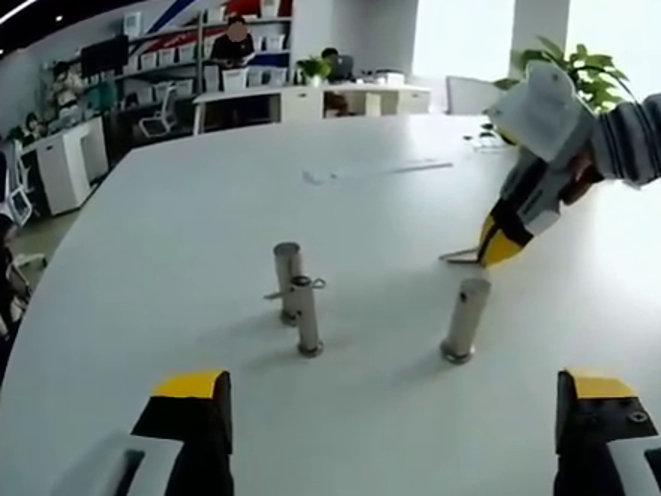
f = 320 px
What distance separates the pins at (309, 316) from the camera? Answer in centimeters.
That's 20.1 cm.
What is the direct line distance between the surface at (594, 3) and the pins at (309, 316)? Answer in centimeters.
Estimated: 310.0 cm.
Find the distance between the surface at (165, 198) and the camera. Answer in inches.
The depth is 19.0 in.
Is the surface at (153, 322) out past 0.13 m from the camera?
Yes
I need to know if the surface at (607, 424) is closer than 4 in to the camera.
Yes
